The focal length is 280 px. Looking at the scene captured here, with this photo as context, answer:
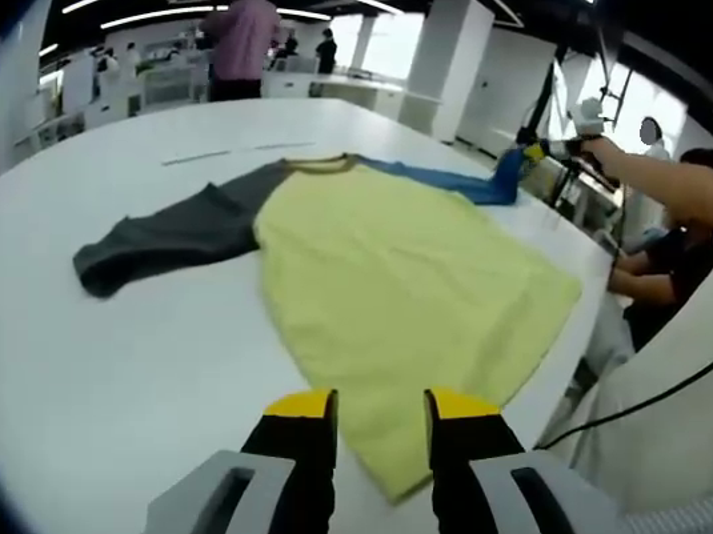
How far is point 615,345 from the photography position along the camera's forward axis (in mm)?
513

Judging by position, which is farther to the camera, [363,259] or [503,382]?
[363,259]

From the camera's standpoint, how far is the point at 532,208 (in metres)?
0.524

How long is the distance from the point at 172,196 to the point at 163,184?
5.1 cm

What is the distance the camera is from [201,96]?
1.683 m

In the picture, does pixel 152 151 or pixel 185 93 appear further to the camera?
pixel 185 93

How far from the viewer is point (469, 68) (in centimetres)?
332.8

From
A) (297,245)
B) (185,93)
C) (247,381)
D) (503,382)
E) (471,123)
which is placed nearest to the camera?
(247,381)

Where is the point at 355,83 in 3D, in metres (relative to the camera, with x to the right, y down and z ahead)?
(-0.055, -1.982, 2.598)

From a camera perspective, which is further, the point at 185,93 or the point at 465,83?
the point at 465,83

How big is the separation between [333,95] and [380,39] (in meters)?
2.846

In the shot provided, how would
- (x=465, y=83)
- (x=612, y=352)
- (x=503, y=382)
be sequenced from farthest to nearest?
(x=465, y=83)
(x=612, y=352)
(x=503, y=382)

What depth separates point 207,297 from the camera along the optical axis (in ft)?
0.680

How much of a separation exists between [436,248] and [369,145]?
37.5cm

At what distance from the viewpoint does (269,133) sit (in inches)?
21.66

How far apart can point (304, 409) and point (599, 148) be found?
22.20 inches

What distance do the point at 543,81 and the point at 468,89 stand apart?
1.293 m

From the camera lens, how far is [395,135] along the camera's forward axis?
28.51 inches

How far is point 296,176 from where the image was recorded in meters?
0.393

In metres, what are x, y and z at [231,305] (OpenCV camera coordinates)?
(-0.099, 0.030, 0.207)

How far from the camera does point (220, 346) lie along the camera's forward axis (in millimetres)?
178

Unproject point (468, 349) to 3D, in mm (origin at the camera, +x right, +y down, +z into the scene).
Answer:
(90, 67, 211)

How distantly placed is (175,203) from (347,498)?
13.78 inches
